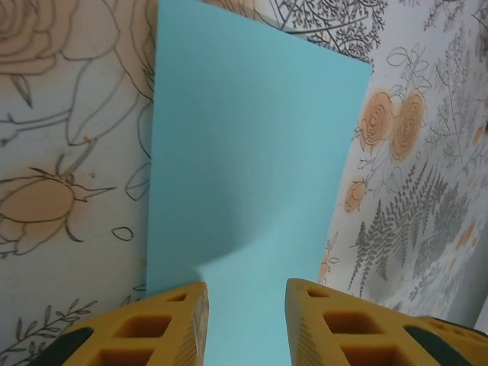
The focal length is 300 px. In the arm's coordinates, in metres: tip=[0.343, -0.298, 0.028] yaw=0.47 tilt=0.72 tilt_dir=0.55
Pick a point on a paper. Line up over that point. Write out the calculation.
Paper: pixel (251, 153)
Going straight down, the gripper lands at: (216, 270)
Offset right in the picture ≈ 0.017 m
Offset up in the picture ≈ 0.040 m
Picture right, in the arm's axes = (cos(yaw), sin(yaw)) = (cos(0.47), sin(0.47)) = (0.892, 0.453)
Picture up, in the arm's axes = (-sin(yaw), cos(yaw)) = (-0.453, 0.892)
Move = offset right × picture right + offset up × picture up = 0.017 × (0.892, 0.453) + 0.040 × (-0.453, 0.892) = (-0.003, 0.043) m
Goal = tip + move = (0.343, -0.298) + (-0.003, 0.043) = (0.340, -0.255) m
Distance to move = √((-0.003)² + 0.043²) = 0.043 m
Lined up already (within 0.02 m)? 0.043 ≥ 0.02, so no
